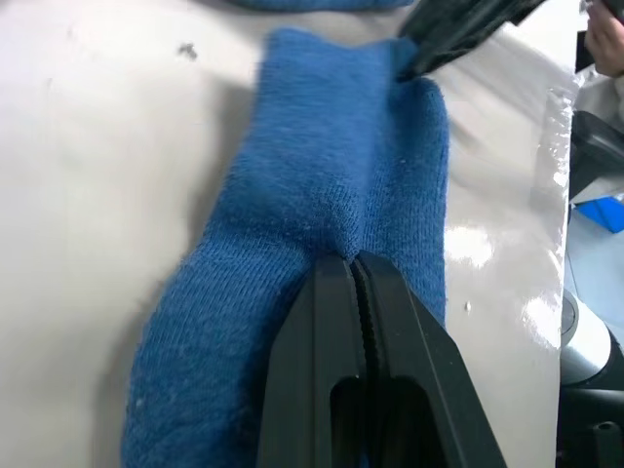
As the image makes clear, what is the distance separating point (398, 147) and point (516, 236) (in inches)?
2.64

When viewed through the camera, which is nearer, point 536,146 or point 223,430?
point 223,430

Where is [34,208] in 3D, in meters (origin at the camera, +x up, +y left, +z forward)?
(0.007, 0.067, 0.092)

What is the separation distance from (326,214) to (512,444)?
0.089 metres

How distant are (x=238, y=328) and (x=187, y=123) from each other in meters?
0.071

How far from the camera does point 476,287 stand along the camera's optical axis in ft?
0.446

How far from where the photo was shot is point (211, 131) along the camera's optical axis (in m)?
0.122

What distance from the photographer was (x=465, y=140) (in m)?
0.181

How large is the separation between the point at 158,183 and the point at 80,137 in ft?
0.084

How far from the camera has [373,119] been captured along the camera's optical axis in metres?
0.136

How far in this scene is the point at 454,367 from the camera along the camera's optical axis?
0.206 ft

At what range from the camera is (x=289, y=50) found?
13.4cm

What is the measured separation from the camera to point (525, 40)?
0.282 m

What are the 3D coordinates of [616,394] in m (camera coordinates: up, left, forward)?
(-0.104, -0.202, 0.251)

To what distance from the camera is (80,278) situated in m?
0.087

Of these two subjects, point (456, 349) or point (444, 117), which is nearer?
point (456, 349)

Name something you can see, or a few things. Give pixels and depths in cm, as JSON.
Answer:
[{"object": "blue sock", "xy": [331, 167], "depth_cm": 10.9}, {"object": "desk", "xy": [108, 195], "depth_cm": 10.0}]

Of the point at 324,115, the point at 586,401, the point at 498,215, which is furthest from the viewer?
the point at 586,401
